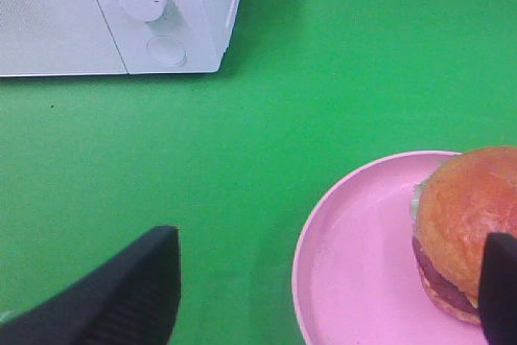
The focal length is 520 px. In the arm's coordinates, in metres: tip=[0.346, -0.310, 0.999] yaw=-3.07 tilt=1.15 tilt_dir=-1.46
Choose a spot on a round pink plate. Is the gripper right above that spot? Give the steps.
Round pink plate: pixel (355, 295)
Where the gripper would land: below the picture
Error right in the picture ≈ -0.002 m
Error up in the picture ≈ 0.116 m
Picture right, in the arm's axes = (cos(yaw), sin(yaw)) = (cos(-3.07), sin(-3.07)) = (-0.997, -0.072)
Picture up, in the arm's axes = (-sin(yaw), cos(yaw)) = (0.072, -0.997)
Move = error right × picture right + error up × picture up = -0.002 × (-0.997, -0.072) + 0.116 × (0.072, -0.997) = (0.010, -0.116) m
Target = tip + move = (0.346, -0.310) + (0.010, -0.116) = (0.356, -0.426) m
Distance to move = √(0.010² + (-0.116)²) = 0.116 m
Lined up (within 0.02 m)? 0.116 ≥ 0.02, so no
